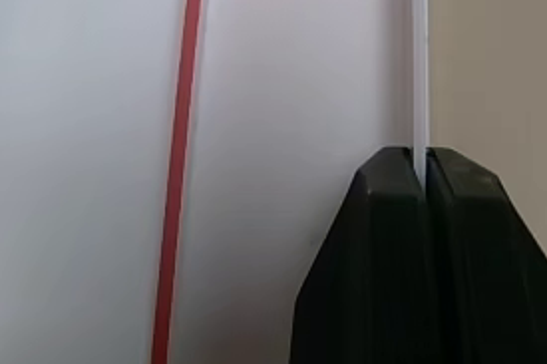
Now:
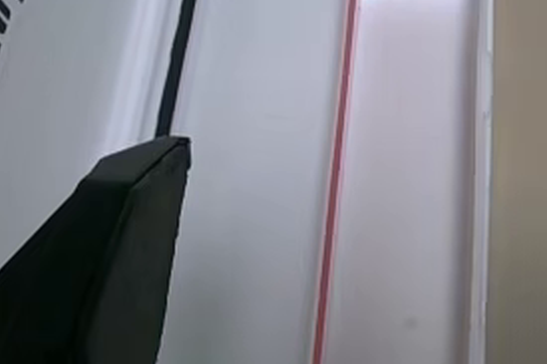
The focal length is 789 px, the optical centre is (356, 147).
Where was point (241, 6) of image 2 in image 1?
out of view
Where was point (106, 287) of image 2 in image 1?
on the gripper
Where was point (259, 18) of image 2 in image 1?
out of view
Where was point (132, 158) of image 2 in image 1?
on the gripper
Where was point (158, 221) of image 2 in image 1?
on the gripper
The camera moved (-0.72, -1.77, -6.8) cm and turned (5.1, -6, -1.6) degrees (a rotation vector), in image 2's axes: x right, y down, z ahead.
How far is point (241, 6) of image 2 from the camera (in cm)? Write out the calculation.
Same point in image 1: out of view, so can't triangulate
Depth by eye ≈ 22.9 cm
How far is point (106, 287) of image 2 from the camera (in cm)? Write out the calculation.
Same point in image 1: it moves with the camera, so can't triangulate
Depth by eye ≈ 8.6 cm
